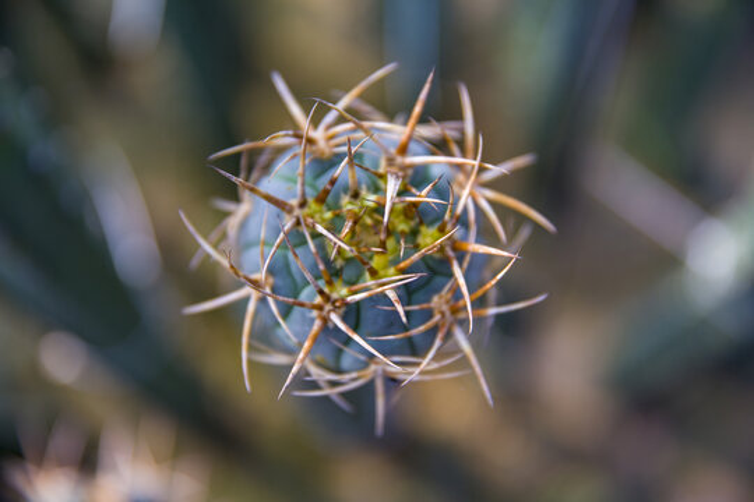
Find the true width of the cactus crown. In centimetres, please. 7.5
